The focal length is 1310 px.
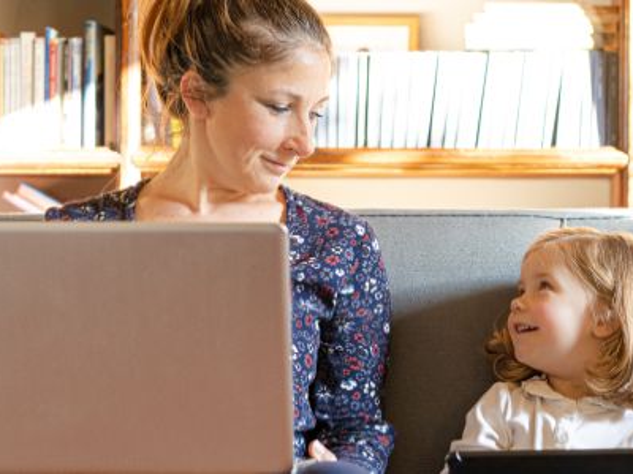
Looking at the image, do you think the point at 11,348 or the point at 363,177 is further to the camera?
the point at 363,177

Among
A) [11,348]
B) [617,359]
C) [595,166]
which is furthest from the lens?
[595,166]

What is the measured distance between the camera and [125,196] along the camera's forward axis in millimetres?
1637

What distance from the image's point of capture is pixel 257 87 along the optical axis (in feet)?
4.99

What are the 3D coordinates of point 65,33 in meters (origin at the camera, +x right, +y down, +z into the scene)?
(-0.54, -0.44, 2.83)

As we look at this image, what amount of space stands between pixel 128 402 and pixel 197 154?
26.6 inches

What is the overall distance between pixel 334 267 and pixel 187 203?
21 centimetres

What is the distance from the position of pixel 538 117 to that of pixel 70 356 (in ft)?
5.46

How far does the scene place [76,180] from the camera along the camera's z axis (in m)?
2.82

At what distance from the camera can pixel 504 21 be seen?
2.50 meters

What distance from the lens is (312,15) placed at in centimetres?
157

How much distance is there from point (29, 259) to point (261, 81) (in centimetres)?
61

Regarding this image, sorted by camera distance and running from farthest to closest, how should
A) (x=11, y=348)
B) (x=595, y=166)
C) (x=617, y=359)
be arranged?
(x=595, y=166) > (x=617, y=359) > (x=11, y=348)

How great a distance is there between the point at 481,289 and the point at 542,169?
0.87 m

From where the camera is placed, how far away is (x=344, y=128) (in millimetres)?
2523

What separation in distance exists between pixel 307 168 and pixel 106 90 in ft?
1.39

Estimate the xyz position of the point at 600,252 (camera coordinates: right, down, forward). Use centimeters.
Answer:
(34, 2, 155)

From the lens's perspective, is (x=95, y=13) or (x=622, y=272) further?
(x=95, y=13)

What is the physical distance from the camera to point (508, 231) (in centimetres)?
169

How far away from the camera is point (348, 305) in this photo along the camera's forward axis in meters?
1.55

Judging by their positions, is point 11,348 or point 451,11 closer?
point 11,348

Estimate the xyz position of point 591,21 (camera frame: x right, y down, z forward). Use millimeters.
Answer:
(528, -416, 2500)

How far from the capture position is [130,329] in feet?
3.18
